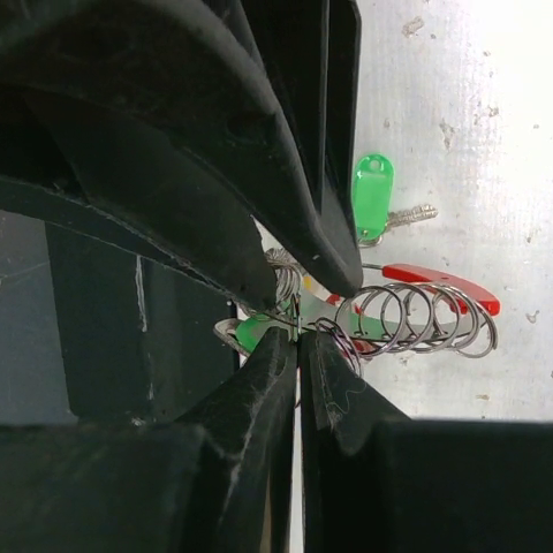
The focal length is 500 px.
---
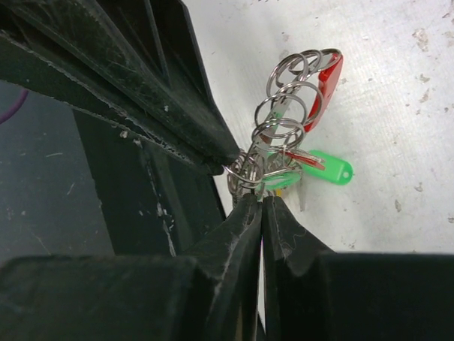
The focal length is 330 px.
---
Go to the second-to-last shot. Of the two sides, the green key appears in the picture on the right.
